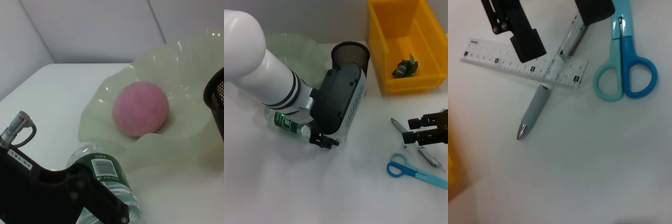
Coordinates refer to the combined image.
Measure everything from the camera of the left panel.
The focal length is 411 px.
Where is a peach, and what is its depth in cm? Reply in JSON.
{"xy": [141, 108], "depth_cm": 47.2}
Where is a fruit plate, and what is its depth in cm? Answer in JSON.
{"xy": [183, 68], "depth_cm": 52.6}
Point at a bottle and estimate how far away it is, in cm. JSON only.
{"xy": [105, 173], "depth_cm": 39.1}
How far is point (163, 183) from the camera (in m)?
0.425
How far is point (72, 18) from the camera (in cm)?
75.3
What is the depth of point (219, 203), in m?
0.366
